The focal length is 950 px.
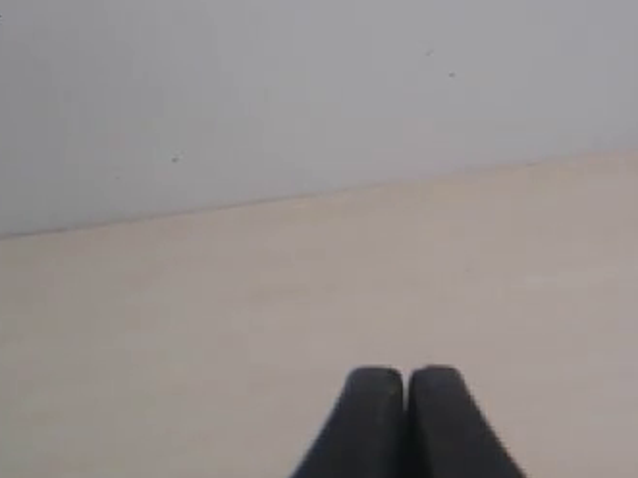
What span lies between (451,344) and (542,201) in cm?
17.4

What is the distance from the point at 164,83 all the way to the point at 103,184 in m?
0.094

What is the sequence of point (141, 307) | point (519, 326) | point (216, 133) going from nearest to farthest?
point (519, 326)
point (141, 307)
point (216, 133)

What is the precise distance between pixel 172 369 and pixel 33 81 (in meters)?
0.234

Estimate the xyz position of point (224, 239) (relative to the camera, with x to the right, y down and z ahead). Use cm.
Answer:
(-6.5, 0.0, 67.2)

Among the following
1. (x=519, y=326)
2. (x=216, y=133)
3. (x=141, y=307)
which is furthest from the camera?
(x=216, y=133)

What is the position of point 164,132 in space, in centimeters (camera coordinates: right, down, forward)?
(-10.8, -7.6, 67.6)

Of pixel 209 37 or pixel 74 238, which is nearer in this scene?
pixel 209 37

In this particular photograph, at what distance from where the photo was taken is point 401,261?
24.06 inches

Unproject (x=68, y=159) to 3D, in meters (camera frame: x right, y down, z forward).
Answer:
(-0.176, -0.057, 0.687)

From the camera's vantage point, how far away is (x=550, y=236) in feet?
1.998

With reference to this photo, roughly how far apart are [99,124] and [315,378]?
266 mm

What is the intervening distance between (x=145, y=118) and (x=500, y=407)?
334 mm

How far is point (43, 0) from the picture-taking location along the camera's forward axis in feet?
2.032

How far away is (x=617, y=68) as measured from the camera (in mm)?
657

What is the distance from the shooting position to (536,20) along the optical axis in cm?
63.4

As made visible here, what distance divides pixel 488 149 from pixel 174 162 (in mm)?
229

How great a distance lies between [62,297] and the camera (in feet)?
2.085

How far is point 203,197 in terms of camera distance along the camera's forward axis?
70.8 cm

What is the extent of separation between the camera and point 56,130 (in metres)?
0.673

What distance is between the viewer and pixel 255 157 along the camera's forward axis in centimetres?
69.1

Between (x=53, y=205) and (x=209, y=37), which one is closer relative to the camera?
(x=209, y=37)
